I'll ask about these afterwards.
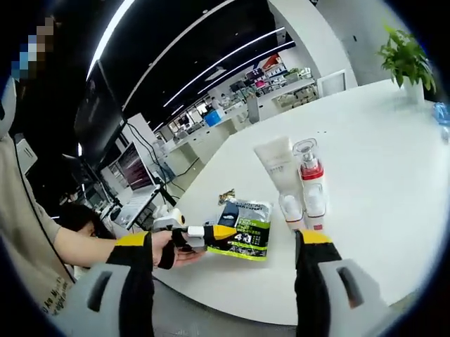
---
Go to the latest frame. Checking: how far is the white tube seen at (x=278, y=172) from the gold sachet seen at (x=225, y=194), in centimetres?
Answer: 32.3 cm
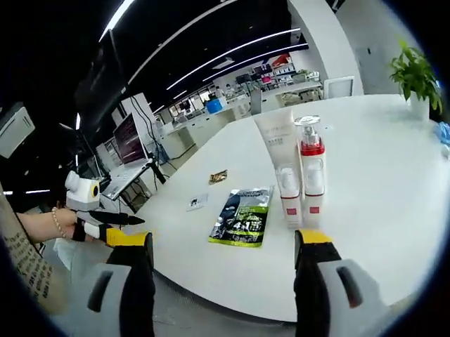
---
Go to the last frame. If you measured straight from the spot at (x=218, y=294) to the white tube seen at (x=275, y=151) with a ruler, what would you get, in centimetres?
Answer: 24.6 cm
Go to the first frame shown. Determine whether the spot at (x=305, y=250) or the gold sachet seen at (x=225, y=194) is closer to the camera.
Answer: The spot at (x=305, y=250)
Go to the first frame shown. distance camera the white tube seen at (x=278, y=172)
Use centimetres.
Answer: 22.4 cm
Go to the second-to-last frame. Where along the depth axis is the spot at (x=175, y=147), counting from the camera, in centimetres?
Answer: 348.9 cm
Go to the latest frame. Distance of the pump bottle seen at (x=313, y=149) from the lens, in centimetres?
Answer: 17.5 cm
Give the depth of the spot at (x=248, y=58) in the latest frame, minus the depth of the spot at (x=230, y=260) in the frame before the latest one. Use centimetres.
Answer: 432.2 cm
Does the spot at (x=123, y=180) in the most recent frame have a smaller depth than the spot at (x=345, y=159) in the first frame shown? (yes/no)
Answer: No
